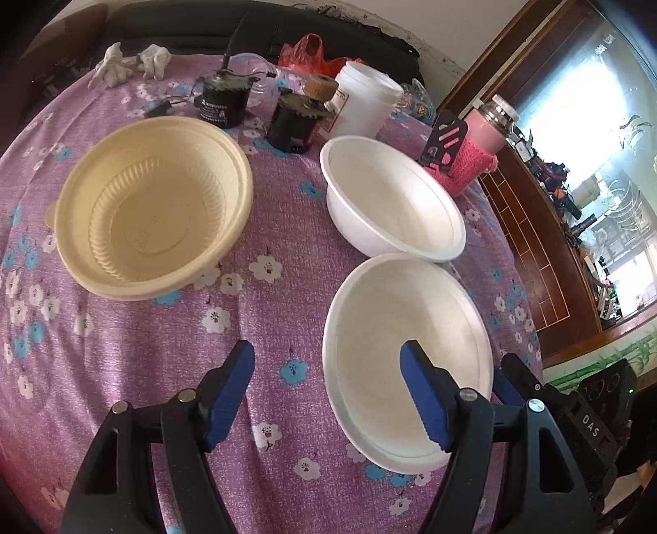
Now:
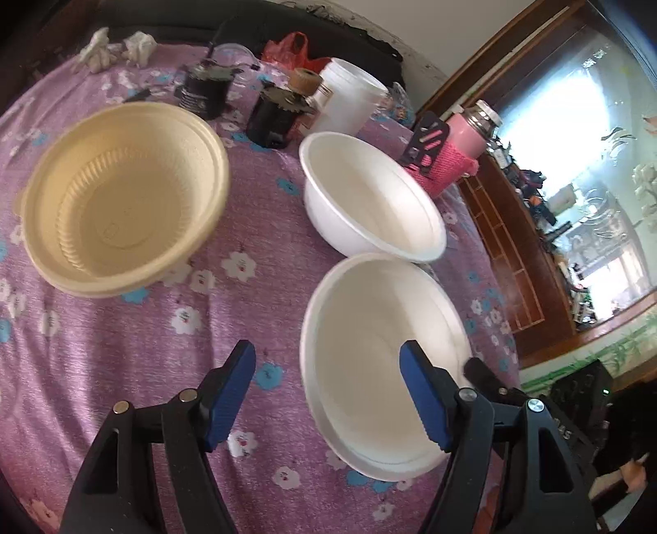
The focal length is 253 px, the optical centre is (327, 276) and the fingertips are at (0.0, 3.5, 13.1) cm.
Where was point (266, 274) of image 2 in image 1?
[291, 275]
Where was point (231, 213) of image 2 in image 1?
[257, 218]
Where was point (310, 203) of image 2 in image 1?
[331, 206]
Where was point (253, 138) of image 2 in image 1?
[275, 144]
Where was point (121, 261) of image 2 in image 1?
[152, 266]
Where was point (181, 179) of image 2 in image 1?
[206, 188]
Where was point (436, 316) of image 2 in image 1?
[457, 314]
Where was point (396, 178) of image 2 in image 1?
[417, 178]
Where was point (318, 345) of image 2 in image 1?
[339, 342]
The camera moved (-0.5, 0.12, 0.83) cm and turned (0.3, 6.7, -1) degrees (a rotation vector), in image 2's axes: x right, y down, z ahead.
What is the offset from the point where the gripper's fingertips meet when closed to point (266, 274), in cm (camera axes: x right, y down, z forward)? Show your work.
In image 1: (291, 275)
Lens distortion: small
Without the rotation = (291, 275) rotated by (-0.3, -6.7, 1) degrees = (260, 275)
Disparity in x = 260 - 266 = -6 px, too small to triangulate
Estimated depth ≈ 17.9 cm
Right of the camera ≈ -4.5 cm
Down from the camera ≈ -0.2 cm
Offset = (right, down, depth) - fingertips = (-4.5, -0.2, 17.9) - (0.0, 3.5, 13.1) = (-4.5, -3.7, 4.8) cm
If I closed now, would that point be between the fingertips? no
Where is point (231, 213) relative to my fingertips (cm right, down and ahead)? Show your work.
In image 1: (257, 218)
Lens distortion: small
Without the rotation = (257, 218) rotated by (-0.3, -6.7, 1) degrees = (225, 216)
Disparity in x = 225 - 231 = -6 px, too small to triangulate
Estimated depth ≈ 18.5 cm
Right of the camera ≈ -7.6 cm
Down from the camera ≈ -5.0 cm
Offset = (right, down, depth) - fingertips = (-7.6, -5.0, 18.5) - (0.0, 3.5, 13.1) = (-7.6, -8.5, 5.4) cm
If I closed now, would that point be between the fingertips? no
